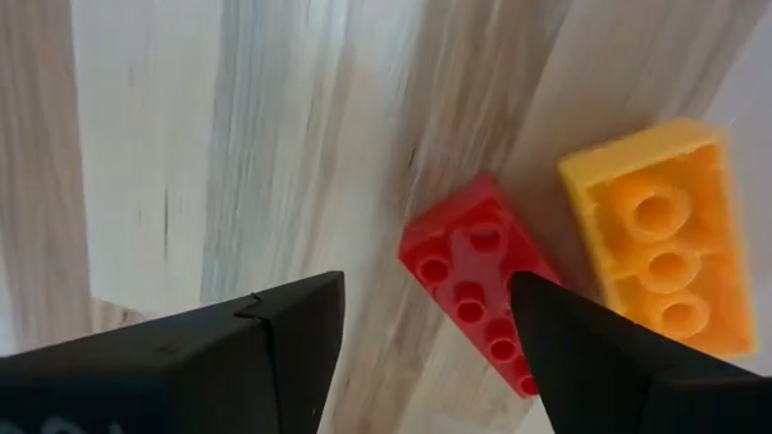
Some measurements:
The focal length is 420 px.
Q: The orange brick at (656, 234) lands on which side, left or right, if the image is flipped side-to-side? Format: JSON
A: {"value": "left"}
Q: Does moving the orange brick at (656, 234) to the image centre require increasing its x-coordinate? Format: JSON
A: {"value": "no"}
